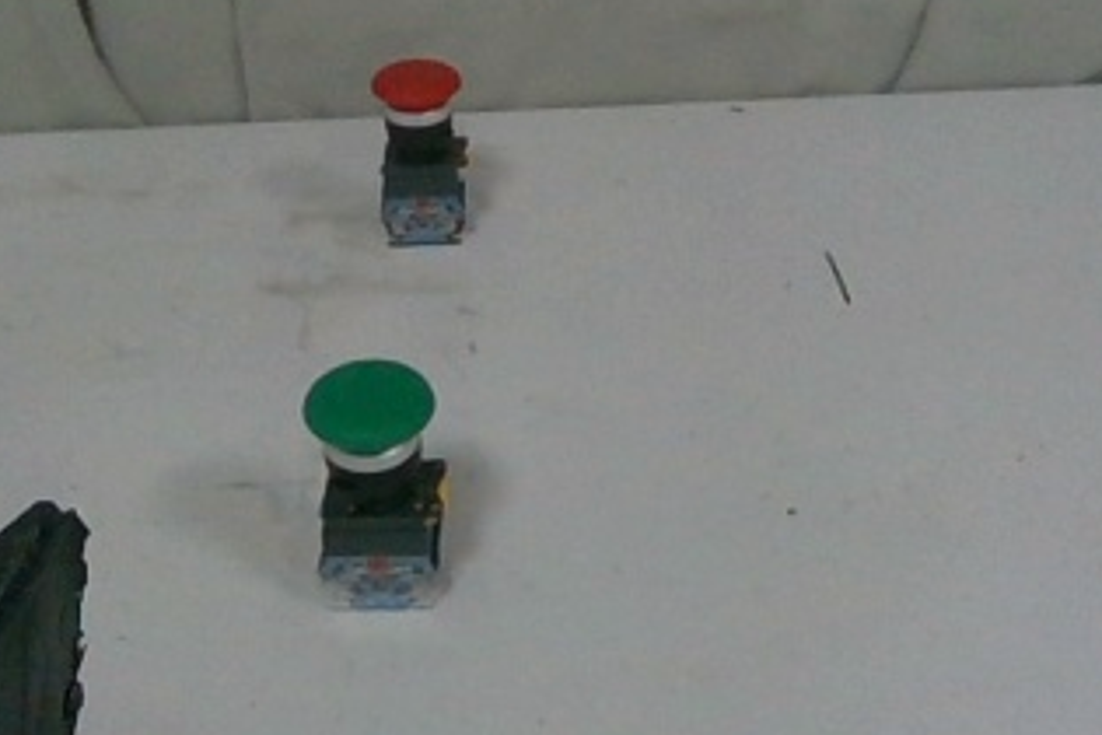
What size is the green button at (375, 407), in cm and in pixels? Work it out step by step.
True span ≈ 3.6 cm
Opposite edges: (306, 407), (432, 407)
Span in the image = 432 − 306 = 126 px
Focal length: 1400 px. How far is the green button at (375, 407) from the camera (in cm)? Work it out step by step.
Depth = focal length × true span ÷ span in the image = 1400 × 3.6 ÷ 126 = 40.0 cm
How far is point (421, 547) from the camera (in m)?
0.415
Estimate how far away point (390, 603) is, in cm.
43.3
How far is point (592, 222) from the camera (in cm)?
62.0
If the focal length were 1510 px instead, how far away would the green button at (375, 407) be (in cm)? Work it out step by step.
Depth = focal length × true span ÷ span in the image = 1510 × 3.6 ÷ 126 = 43.1 cm
